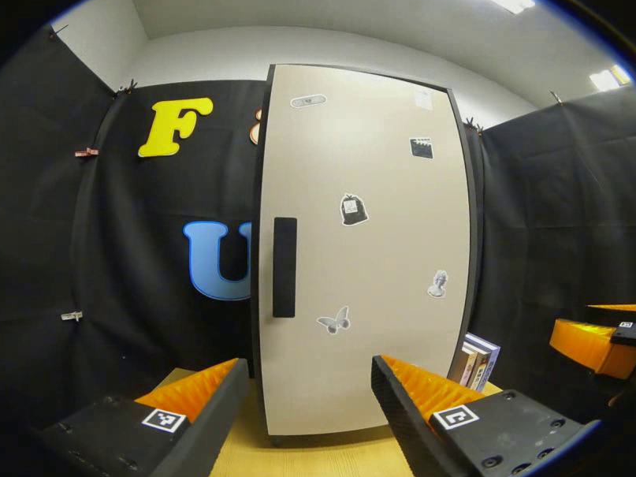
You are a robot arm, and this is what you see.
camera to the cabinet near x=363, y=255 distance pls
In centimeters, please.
38.7 centimeters
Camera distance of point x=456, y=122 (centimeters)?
41.8 centimeters
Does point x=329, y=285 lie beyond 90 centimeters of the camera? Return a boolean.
false
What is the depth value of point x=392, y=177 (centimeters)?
39.8 centimeters
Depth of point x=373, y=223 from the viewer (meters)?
0.391 meters
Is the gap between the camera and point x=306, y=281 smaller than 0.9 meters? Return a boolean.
true
